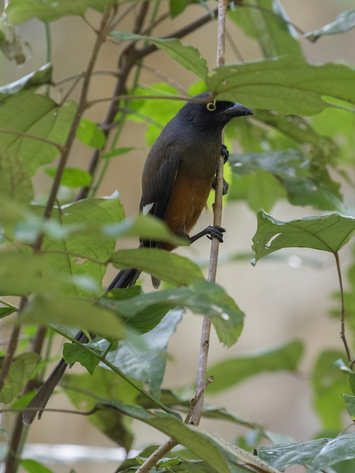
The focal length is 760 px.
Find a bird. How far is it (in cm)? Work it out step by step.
Position in the image: (171, 194)
Endpoints: (29, 423), (223, 101)
Size in the image = sqrt((223 - 29)^2 + (423 - 101)^2) = 376 px
True size: about 34.0 cm
Depth = focal length * true size / size in the image = 760 * 34.0 / 376 = 68.7 cm
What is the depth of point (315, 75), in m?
0.41
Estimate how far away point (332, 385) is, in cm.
73.1
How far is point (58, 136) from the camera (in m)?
0.56
